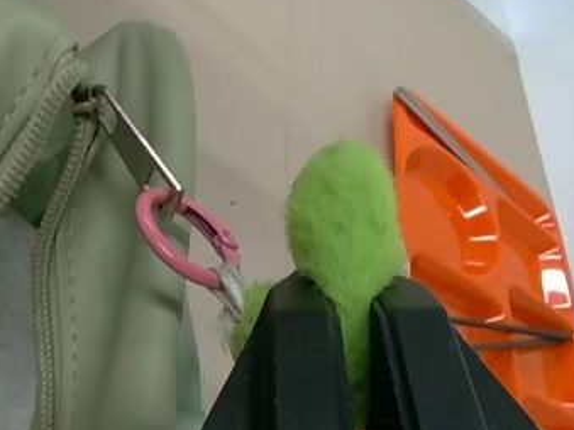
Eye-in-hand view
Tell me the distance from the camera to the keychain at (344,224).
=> ~89 mm
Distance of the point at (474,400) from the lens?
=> ~68 mm
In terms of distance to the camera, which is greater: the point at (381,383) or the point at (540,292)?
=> the point at (540,292)
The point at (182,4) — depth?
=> ~439 mm
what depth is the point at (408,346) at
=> ~74 mm
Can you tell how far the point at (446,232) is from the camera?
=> ~557 mm
